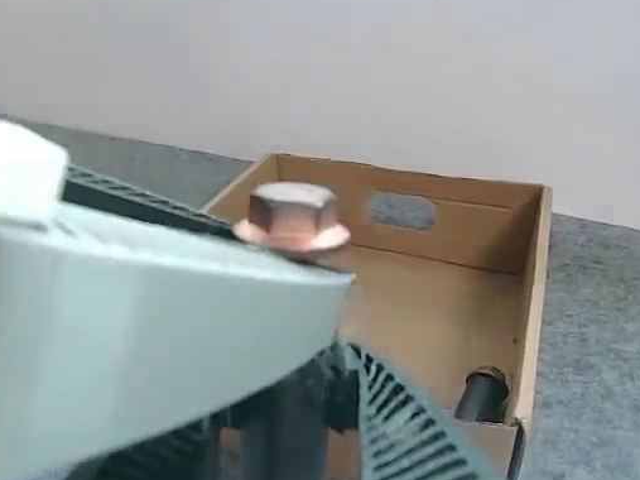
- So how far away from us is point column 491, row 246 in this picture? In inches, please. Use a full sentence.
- The distance from the camera to point column 491, row 246 is 14.1 inches.
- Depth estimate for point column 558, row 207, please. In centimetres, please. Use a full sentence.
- Measured from the camera, point column 558, row 207 is 42.7 centimetres away.
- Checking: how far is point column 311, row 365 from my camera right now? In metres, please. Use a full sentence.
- The range from the camera to point column 311, row 365 is 0.109 metres.
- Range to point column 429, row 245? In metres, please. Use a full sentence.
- Measured from the camera, point column 429, row 245 is 0.377 metres away.
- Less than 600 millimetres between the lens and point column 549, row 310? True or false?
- True
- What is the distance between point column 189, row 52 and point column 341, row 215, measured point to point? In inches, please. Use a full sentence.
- The estimated distance from point column 341, row 215 to point column 189, row 52 is 8.8 inches.
